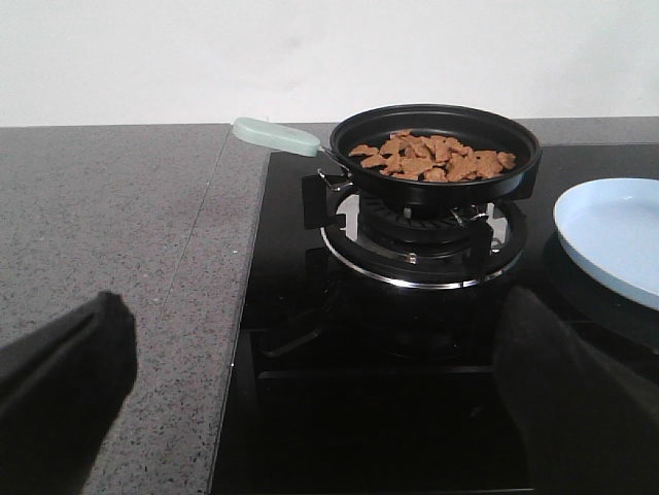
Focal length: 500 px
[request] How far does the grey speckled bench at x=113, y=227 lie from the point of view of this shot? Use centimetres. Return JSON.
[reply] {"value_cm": 46.9}
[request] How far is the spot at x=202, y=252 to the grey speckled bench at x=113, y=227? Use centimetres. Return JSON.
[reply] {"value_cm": 9.8}
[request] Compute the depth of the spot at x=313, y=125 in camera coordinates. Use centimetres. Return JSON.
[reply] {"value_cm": 67.7}
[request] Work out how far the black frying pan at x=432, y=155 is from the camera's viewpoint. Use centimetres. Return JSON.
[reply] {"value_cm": 41.7}
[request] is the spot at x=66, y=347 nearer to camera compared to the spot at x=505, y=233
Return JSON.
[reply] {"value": true}
